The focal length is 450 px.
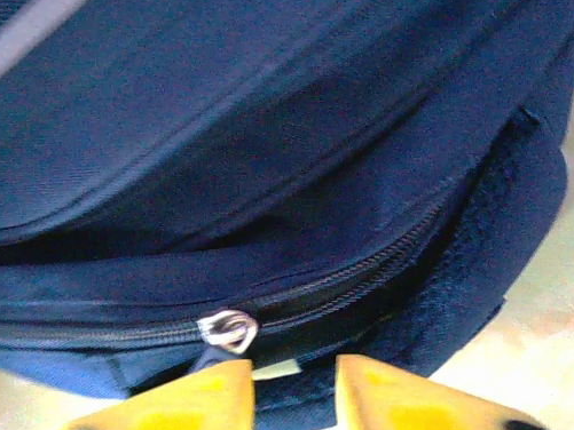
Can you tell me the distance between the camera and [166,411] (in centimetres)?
7.1

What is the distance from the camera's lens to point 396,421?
0.068m

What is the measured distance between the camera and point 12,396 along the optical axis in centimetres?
18.7

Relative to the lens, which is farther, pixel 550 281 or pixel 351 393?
pixel 550 281

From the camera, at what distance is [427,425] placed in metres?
0.072

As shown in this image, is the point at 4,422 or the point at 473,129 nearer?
the point at 473,129

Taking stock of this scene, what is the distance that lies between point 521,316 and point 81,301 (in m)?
0.153

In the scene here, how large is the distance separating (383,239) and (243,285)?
0.042 m

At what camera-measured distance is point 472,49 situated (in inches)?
5.34

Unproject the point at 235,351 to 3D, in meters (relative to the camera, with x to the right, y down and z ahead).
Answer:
(-0.014, 0.038, 0.126)

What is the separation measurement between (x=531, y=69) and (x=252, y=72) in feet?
0.274

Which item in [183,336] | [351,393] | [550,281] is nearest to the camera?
[351,393]

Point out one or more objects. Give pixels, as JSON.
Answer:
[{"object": "black zipper", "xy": [375, 261]}, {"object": "big dark blue backpack", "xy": [261, 101]}]

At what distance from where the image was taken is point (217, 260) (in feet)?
0.442

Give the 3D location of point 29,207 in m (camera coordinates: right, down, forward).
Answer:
(-0.082, -0.002, 0.141)

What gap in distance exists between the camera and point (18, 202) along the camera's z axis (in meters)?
0.142

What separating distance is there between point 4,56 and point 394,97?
0.405 feet

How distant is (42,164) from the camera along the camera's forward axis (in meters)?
0.139
